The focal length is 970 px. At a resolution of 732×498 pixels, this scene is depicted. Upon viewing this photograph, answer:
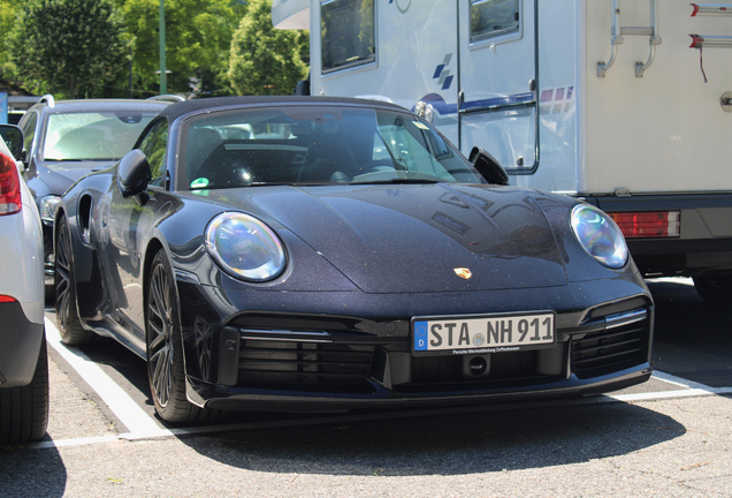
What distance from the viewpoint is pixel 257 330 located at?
10.5 feet

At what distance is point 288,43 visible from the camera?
50.9 meters

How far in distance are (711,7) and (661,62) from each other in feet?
1.51

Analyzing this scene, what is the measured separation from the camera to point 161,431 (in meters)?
3.70

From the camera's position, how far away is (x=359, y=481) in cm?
309

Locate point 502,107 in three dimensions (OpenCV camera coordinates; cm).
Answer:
(90, -93, 636)

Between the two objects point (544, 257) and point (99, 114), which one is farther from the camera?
point (99, 114)

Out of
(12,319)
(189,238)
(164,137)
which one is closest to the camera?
(12,319)

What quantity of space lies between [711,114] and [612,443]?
3.01 m

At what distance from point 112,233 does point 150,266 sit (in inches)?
32.5

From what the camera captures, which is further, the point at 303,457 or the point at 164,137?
the point at 164,137

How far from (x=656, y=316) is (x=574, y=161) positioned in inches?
77.9

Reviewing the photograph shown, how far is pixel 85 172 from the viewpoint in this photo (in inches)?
298

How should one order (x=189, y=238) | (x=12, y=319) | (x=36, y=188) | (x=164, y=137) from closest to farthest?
(x=12, y=319)
(x=189, y=238)
(x=164, y=137)
(x=36, y=188)

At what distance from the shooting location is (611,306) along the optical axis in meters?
3.53

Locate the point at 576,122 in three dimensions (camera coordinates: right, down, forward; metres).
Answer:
(1.21, -0.73, 5.59)

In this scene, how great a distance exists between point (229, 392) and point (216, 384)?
0.18 ft

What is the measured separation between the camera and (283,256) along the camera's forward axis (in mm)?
3383

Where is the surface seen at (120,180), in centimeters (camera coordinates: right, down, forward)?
(-113, -31, 443)

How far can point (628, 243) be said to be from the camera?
536 cm

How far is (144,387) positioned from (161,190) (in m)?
0.99

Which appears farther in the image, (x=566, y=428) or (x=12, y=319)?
(x=566, y=428)

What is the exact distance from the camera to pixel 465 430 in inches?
146
